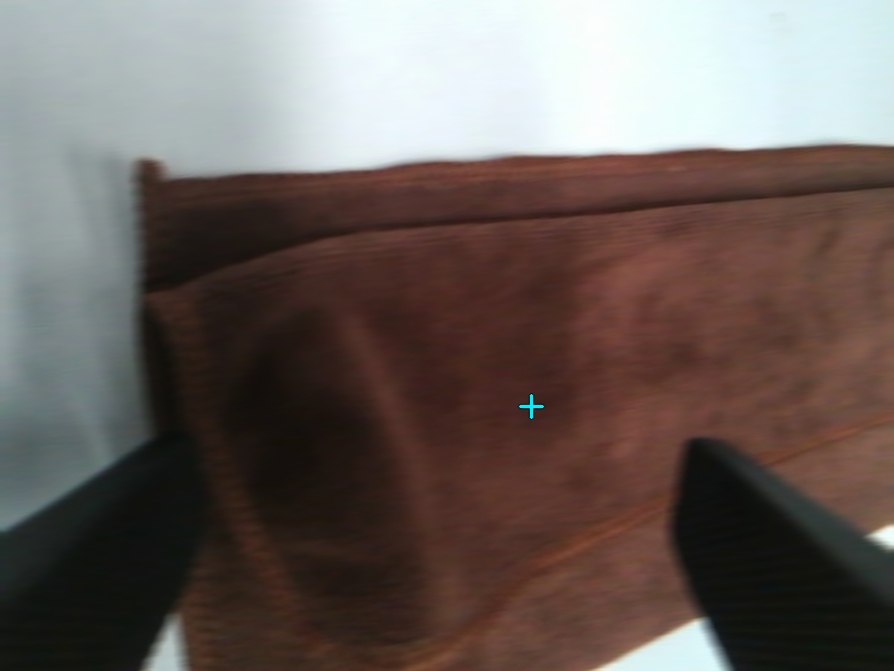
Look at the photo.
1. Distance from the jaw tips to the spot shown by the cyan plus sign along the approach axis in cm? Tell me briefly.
Looks like 4.8 cm.
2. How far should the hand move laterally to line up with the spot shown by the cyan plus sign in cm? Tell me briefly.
2.2 cm to the right or so.
